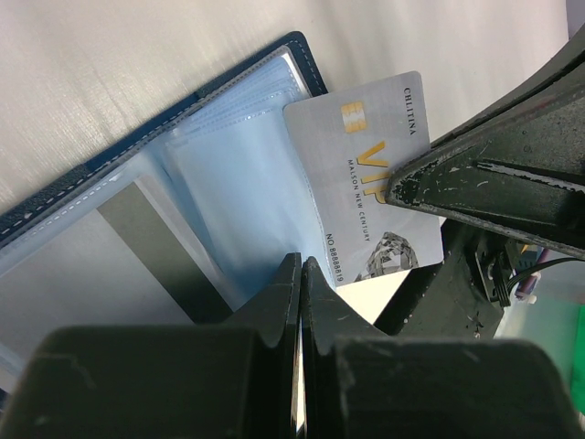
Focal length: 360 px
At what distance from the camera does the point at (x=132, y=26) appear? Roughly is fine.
11 cm from the camera.

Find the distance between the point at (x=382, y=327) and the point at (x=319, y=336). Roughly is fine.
That's roughly 15 cm.

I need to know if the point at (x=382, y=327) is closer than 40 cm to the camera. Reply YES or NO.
YES

